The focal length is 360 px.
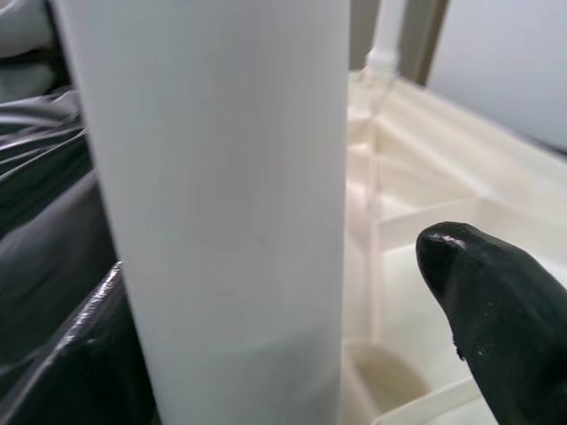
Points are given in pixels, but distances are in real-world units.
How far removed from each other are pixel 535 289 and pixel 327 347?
0.04 metres

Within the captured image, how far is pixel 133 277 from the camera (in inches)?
2.34

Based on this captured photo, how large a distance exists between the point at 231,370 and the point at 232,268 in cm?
1.9

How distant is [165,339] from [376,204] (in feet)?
1.00

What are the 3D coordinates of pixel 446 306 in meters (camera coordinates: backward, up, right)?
(-0.084, -0.023, 0.039)

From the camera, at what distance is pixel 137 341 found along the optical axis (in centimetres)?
6.3

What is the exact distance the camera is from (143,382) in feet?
0.21

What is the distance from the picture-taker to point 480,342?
0.229 ft

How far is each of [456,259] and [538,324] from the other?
0.92 inches

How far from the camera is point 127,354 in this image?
6.1cm

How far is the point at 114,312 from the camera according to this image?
62mm

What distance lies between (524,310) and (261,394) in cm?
4.8

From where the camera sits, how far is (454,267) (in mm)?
81

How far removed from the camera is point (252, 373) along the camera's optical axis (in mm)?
63

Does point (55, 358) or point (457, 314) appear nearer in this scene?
point (55, 358)

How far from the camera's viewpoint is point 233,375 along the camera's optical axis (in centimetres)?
6.3

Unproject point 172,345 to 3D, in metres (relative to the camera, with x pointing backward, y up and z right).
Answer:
(-0.061, -0.023, -0.019)

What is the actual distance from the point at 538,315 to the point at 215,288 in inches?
2.10

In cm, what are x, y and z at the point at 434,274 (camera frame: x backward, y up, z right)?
(-8.9, -1.6, 3.8)
